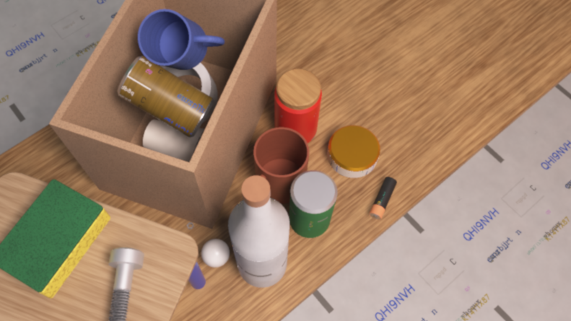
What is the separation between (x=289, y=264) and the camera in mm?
850

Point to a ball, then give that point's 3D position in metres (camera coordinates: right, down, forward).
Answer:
(215, 252), at (-0.103, 0.136, 0.813)

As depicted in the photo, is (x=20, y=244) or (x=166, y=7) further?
(x=166, y=7)

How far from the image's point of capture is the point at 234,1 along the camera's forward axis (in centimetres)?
82.6

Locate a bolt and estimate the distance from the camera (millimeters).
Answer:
(123,283), 612 millimeters

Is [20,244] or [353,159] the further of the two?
[353,159]

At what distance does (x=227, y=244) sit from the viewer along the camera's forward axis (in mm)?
862

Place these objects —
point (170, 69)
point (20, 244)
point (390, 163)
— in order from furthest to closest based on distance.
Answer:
point (390, 163)
point (170, 69)
point (20, 244)

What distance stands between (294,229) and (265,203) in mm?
284

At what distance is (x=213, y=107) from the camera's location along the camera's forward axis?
0.864 m

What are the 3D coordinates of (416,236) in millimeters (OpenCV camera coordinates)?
(409, 240, 1728)

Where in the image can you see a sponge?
(50, 238)

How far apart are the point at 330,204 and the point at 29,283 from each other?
386 millimetres

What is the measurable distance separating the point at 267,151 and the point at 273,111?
0.366ft

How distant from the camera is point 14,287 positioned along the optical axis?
2.088ft

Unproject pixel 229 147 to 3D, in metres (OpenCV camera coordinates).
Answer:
(-0.083, -0.019, 0.809)

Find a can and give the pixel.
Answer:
(353, 151)

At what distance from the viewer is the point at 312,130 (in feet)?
2.955

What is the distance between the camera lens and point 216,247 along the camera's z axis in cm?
81.7

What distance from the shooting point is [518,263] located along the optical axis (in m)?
1.696

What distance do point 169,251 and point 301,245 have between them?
0.264m
